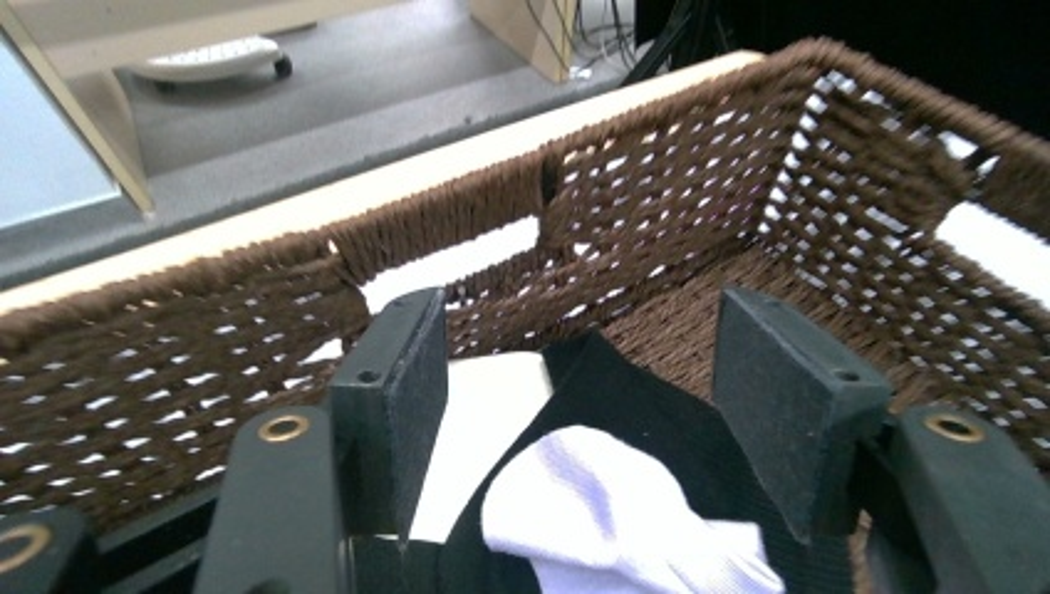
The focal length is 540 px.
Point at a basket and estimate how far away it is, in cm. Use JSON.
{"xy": [773, 184], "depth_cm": 29.1}
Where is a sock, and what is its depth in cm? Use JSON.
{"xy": [585, 508], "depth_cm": 18.0}
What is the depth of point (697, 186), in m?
0.261
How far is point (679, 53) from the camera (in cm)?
134.7
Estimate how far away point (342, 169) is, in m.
1.376
